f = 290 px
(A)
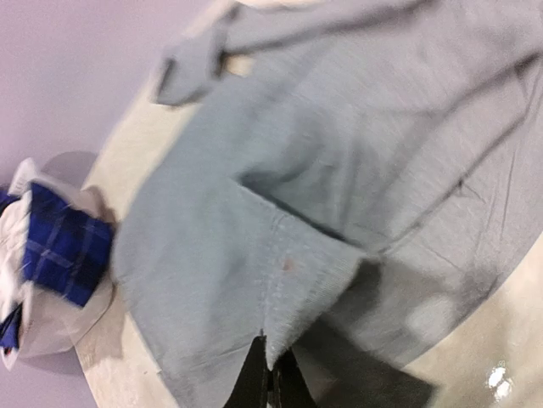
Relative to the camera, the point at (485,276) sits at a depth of 16.7 cm.
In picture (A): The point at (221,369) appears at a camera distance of 25.7 cm.
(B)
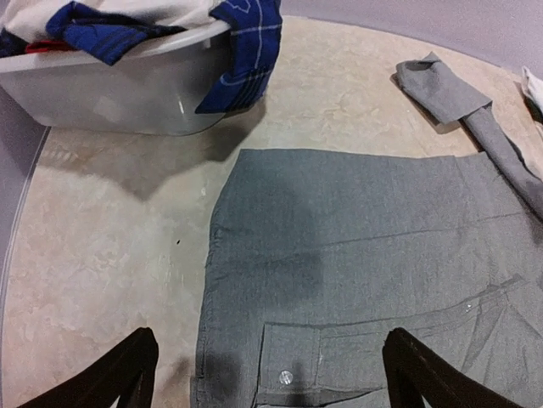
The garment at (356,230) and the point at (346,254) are 2.8 cm apart.
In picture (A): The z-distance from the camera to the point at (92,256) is 32.1 cm.
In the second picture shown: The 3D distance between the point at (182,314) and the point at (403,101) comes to 38.1 cm.
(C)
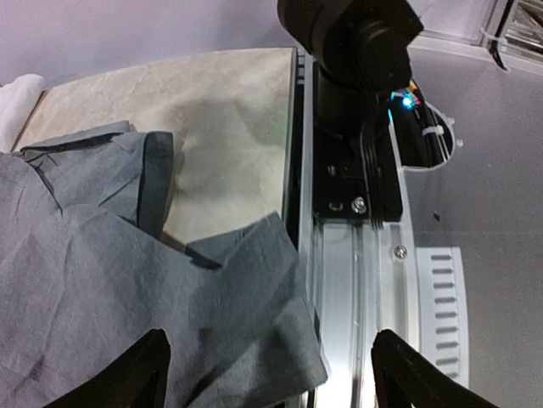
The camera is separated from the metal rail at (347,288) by 18.5 cm.
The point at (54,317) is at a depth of 16.4 cm.
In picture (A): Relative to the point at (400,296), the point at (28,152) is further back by 21.1 cm.
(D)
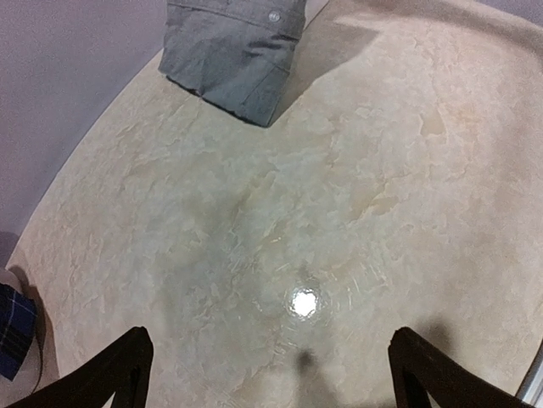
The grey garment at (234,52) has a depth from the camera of 31.9 cm.
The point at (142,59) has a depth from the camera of 50.8 cm.
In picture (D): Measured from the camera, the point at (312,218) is 26.8 cm away.
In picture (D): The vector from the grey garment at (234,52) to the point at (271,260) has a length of 24.6 cm.
